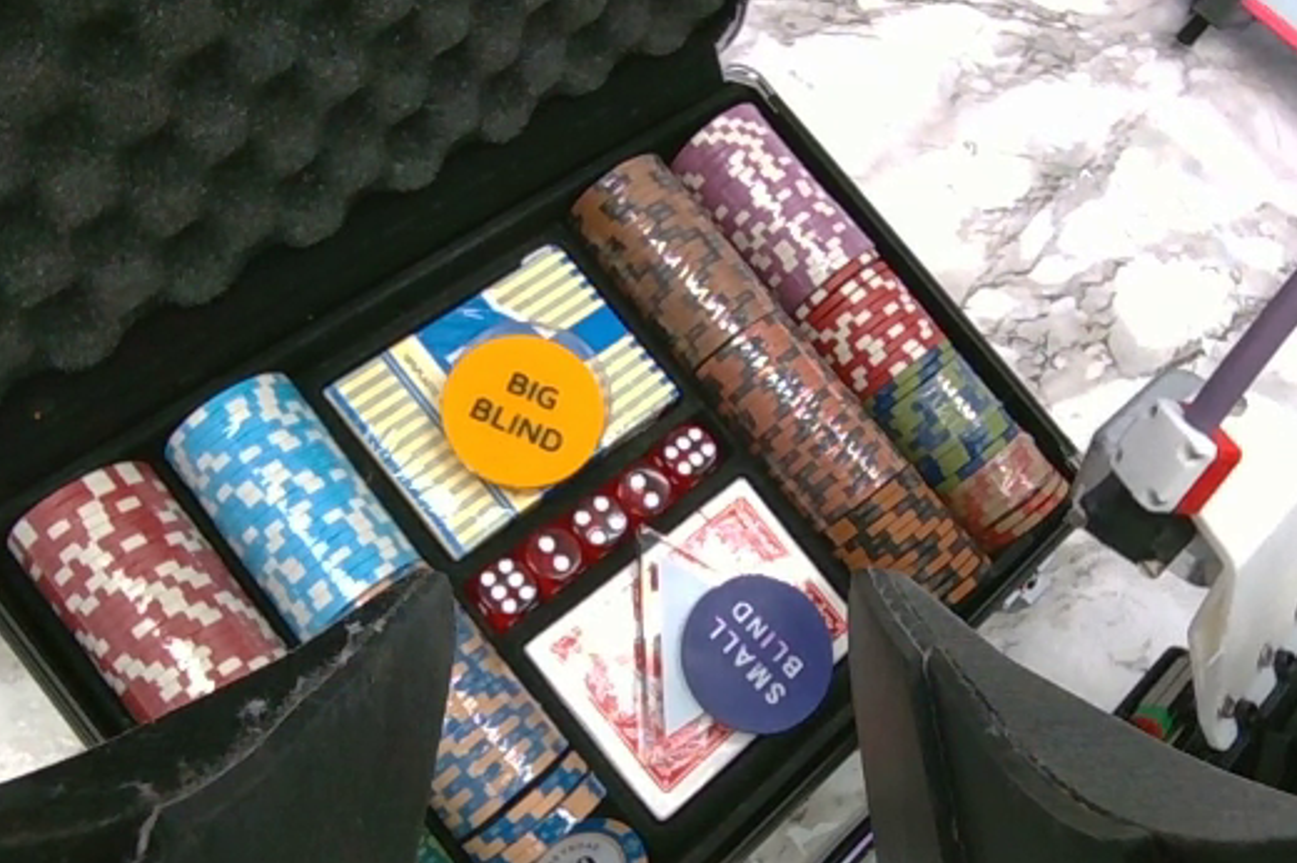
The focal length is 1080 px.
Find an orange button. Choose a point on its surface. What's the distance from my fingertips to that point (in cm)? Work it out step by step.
Where the fingertips would meet: at (655, 593), depth ≈ 14.9 cm
Orange button: at (525, 412), depth ≈ 32.4 cm
Forward = object depth - fingertip depth = 32.4 - 14.9 = 17.5 cm
Right of the fingertips ≈ -4.8 cm
Down from the fingertips ≈ -3.2 cm
Straight-line distance = √(forward² + right² + down²) = √(17.5² + (-4.8)² + (-3.2)²) = 18.4 cm
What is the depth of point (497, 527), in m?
0.322
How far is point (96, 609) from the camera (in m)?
0.269
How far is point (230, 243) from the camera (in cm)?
29.4
